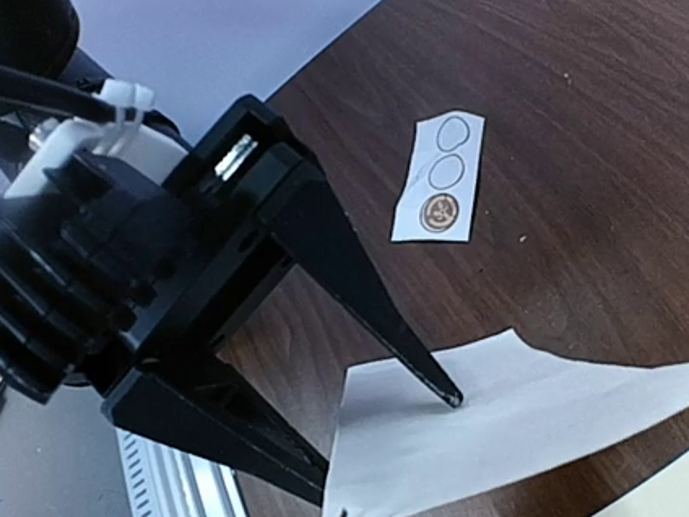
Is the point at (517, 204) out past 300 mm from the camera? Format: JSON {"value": true}
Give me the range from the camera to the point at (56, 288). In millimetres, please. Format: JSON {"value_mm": 121}
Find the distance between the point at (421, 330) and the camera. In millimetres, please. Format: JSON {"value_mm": 389}
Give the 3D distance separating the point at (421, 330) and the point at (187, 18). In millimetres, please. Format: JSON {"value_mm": 440}
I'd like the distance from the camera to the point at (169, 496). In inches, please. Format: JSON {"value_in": 17.3}
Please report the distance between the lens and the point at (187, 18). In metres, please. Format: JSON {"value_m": 0.573}
